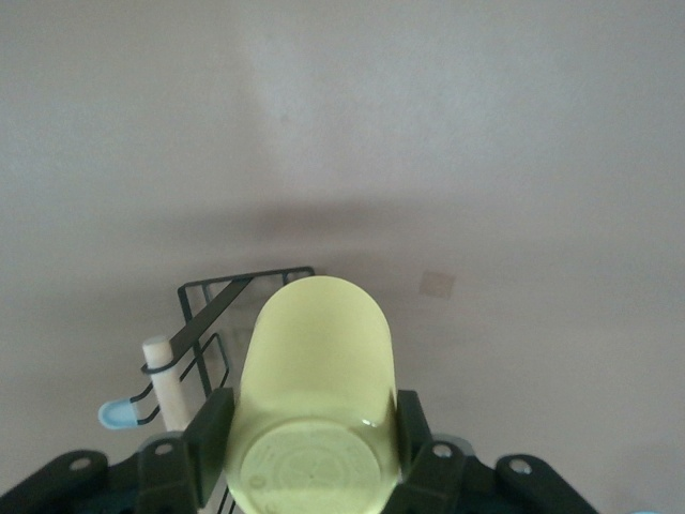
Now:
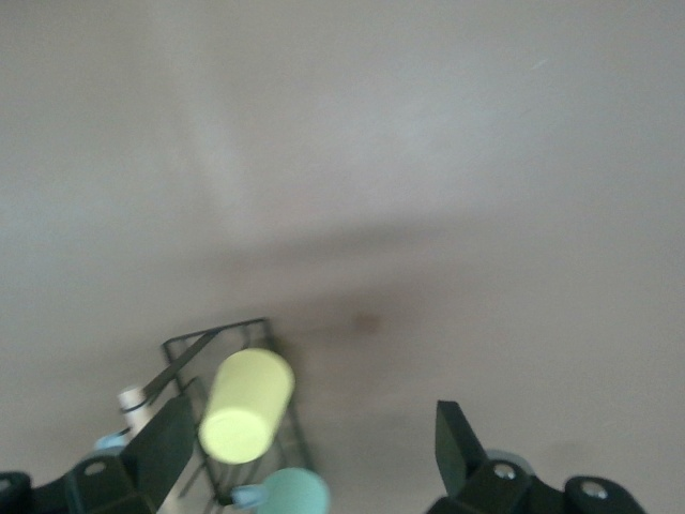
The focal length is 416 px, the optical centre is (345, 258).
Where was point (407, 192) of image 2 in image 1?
[513, 122]
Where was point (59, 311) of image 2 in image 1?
[47, 235]
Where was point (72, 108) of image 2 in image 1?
out of view
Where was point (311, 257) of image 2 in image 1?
[379, 195]
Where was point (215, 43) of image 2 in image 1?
out of view
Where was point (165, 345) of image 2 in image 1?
[181, 290]
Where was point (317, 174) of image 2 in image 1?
[401, 86]
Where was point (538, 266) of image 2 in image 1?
[659, 233]
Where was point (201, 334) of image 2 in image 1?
[228, 281]
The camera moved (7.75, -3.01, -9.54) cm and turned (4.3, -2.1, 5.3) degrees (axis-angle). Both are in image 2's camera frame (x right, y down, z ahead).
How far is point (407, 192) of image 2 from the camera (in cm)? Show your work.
Same point in image 1: (513, 122)
Lens distortion: small
Without the rotation = (513, 122) rotated by (-4.3, 2.1, -5.3) degrees = (515, 139)
Shift in x = 515 - 407 = 108 px
Pixels from centre = 515 - 345 = 170 px
Depth = (focal length · move right - pixels from centre · move ahead) / shift = (416 · 7.75 - 170 · (-9.54)) / 108 = (3224 - (-1621.8)) / 108 = 4845.8 / 108 = 44.9 cm
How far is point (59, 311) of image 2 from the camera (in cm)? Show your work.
Same point in image 1: (47, 235)
Lens distortion: small
Without the rotation = (47, 235) rotated by (-4.3, 2.1, -5.3) degrees = (70, 293)
Shift in y = 293 - 311 = -18 px
Pixels from centre = 293 - 258 = 35 px
Depth = (focal length · move down - pixels from centre · move ahead) / shift = (416 · (-3.01) - 35 · (-9.54)) / (-18) = (-1252.16 - (-333.9)) / (-18) = -918.26 / (-18) = 51.0 cm
